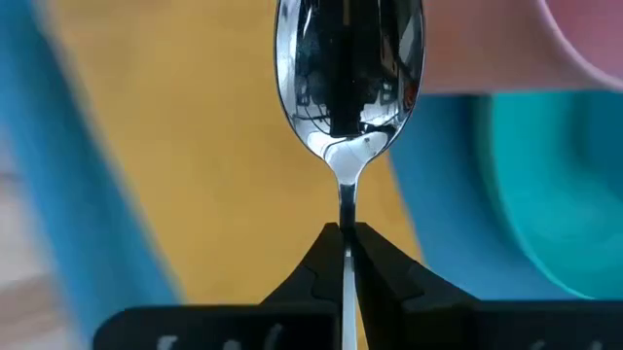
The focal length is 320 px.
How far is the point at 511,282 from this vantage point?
0.21 m

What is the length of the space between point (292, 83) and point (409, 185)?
0.385 ft

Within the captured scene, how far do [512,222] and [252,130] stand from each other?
0.15m

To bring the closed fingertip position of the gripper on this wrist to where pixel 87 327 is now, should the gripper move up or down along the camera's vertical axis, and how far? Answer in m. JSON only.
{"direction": "down", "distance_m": 0.049}

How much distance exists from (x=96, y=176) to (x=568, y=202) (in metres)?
0.28

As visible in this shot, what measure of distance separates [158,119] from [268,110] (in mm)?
52

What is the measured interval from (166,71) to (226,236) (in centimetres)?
8.4

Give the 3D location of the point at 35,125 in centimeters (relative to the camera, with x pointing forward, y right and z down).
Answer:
(11.9, -10.6, -2.0)

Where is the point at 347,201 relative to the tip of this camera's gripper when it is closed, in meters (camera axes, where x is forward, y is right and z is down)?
(-0.010, 0.000, -0.012)

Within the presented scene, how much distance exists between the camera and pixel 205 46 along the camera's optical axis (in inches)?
5.82

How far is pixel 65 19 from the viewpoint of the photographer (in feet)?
0.43

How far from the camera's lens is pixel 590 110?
207 mm

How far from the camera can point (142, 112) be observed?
0.14 metres

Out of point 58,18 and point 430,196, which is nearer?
point 58,18

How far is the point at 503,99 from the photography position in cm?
19.2

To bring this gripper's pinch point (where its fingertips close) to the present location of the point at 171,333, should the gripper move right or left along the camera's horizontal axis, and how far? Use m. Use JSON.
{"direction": "left", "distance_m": 0.026}

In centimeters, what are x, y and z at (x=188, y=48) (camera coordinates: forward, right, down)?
(14.6, -5.8, -6.1)

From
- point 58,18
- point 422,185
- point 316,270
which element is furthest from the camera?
point 422,185

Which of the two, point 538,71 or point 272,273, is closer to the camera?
point 538,71

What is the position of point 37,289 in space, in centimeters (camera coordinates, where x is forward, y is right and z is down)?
(13.8, -12.2, 4.9)

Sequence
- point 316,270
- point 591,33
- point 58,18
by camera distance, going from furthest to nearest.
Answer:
point 58,18 → point 591,33 → point 316,270

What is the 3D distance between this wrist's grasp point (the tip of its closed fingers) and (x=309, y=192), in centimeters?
6.5

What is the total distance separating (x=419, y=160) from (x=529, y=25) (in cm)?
11.3

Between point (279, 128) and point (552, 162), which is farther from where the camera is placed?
point (552, 162)

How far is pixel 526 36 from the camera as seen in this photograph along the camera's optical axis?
79 mm

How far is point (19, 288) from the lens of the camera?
13.6cm

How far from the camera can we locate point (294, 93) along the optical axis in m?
0.09
